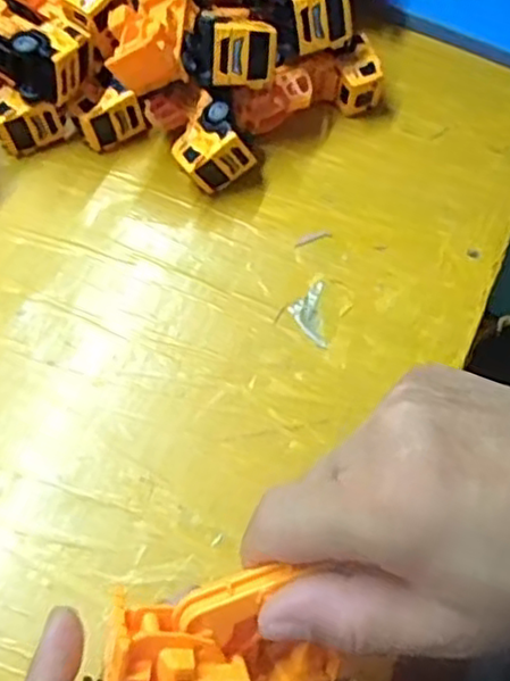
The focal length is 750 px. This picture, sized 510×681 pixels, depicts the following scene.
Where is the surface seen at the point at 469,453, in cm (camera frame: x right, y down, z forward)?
(6.4, 3.4, 22.7)

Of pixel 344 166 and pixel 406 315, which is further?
pixel 344 166

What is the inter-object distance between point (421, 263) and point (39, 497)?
253mm

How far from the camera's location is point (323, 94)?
503 mm

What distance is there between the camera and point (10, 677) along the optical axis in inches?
13.17

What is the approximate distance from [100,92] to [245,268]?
0.15 meters

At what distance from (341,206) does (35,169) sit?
0.20 m

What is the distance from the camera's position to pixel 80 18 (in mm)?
451

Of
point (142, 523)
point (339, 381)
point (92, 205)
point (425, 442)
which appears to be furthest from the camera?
point (92, 205)

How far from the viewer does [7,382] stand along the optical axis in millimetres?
404

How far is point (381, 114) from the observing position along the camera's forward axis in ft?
1.68

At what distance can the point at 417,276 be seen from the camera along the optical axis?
445 mm

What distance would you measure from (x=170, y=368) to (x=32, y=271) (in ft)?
0.35

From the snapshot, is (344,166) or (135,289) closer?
(135,289)

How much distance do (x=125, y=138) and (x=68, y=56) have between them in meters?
0.07

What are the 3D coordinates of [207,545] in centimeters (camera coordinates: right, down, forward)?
(-2.3, 9.9, 36.4)

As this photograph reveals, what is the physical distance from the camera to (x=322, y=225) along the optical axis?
0.46m

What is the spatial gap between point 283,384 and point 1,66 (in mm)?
257

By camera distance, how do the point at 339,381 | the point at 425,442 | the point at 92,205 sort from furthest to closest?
the point at 92,205
the point at 339,381
the point at 425,442

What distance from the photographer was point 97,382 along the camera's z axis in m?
0.40

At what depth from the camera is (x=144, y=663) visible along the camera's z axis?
0.767ft

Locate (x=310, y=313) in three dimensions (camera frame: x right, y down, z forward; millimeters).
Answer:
(32, -16, 429)

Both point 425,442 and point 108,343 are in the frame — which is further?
point 108,343
